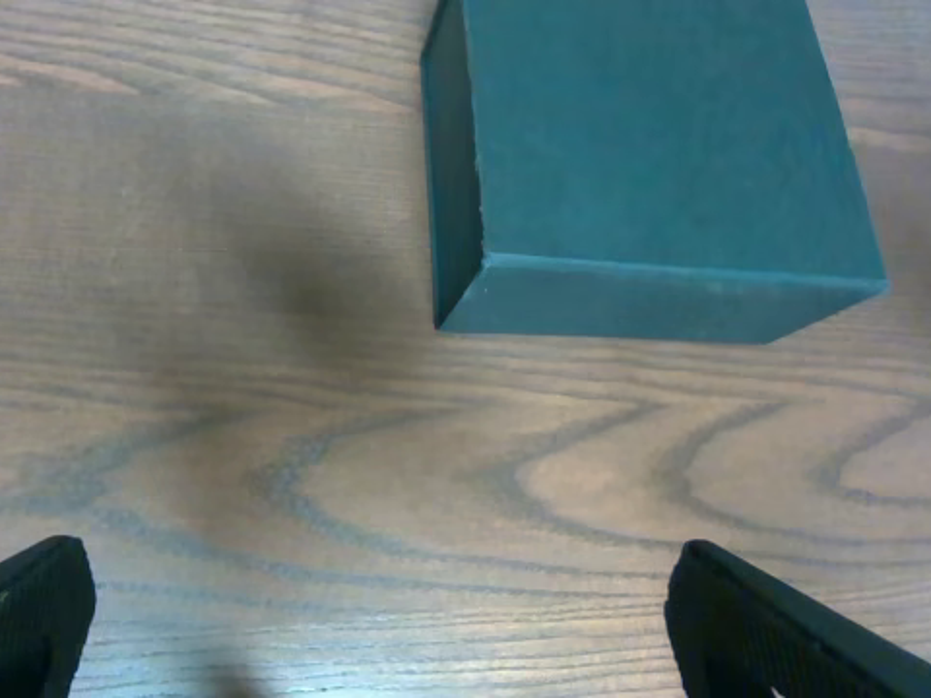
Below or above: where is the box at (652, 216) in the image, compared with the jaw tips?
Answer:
Above.
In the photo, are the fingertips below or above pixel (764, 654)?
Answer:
Above.
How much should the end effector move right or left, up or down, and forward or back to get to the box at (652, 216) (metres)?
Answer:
0.125 m to the right, 0.002 m up, 0.208 m forward.
